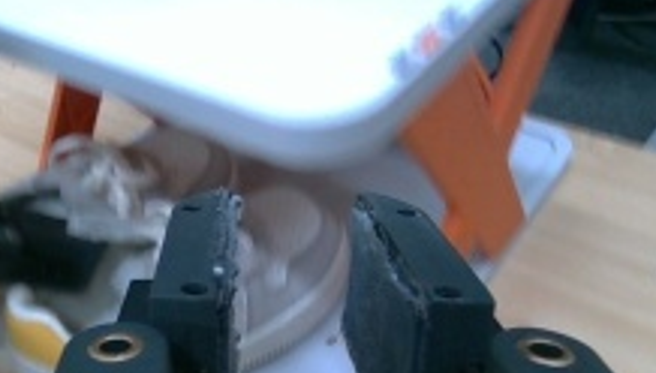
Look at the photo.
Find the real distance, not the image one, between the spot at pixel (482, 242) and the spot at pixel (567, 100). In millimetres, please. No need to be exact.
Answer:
Somewhere around 1375 mm.
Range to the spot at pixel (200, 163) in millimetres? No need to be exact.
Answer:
Somewhere near 312 mm.
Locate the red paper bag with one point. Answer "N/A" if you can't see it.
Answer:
N/A
